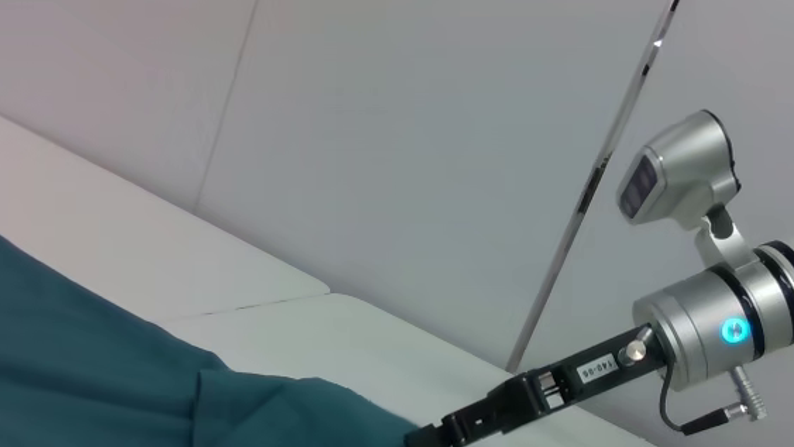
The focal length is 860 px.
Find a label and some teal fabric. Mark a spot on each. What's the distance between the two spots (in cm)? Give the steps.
Label: pixel (604, 365), depth ≈ 44.4 cm
Teal fabric: pixel (112, 439), depth ≈ 43.0 cm
Gap across the image ≈ 25.1 cm
Depth gap = 44.4 − 43.0 = 1.4 cm
Distance = √(gap across the image² + depth gap²) = √(25.1² + 1.4²) = 25.1 cm
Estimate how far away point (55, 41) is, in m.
0.96
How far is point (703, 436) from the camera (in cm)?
75.4
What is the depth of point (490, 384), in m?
0.75
